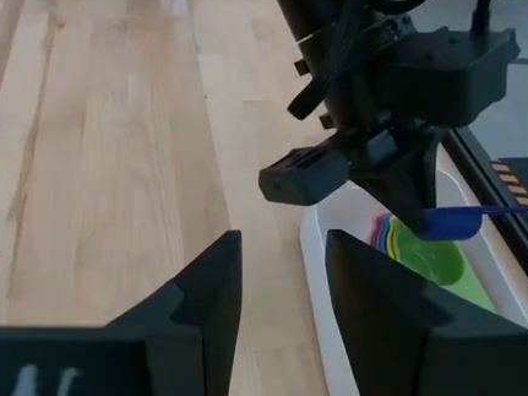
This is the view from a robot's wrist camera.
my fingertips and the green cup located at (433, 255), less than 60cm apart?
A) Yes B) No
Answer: A
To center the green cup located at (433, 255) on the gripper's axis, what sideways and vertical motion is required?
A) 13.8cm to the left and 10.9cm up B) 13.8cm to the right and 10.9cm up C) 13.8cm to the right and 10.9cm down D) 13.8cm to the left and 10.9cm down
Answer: C
